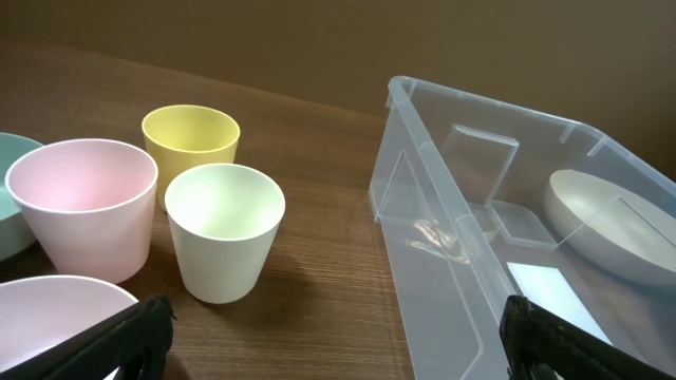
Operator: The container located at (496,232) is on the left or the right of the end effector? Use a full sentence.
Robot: The container located at (496,232) is positioned to the gripper's right.
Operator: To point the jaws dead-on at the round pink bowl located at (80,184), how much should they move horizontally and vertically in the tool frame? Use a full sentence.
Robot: In the gripper frame, pointing the fingers straight at the round pink bowl located at (80,184) calls for a shift of 7.2 in left and 1.2 in down.
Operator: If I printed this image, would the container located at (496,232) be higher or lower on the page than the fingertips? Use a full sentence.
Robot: The container located at (496,232) is higher in the image.
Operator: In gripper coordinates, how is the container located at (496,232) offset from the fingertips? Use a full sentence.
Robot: Measured from the fingertips in the end effector's frame, the container located at (496,232) lies 7.6 in right, 6.3 in down and 11.2 in forward.
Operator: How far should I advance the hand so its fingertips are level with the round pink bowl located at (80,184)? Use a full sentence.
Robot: Counting only the direction the gripper points, the round pink bowl located at (80,184) is ahead of the jaw tips by 5.8 in.
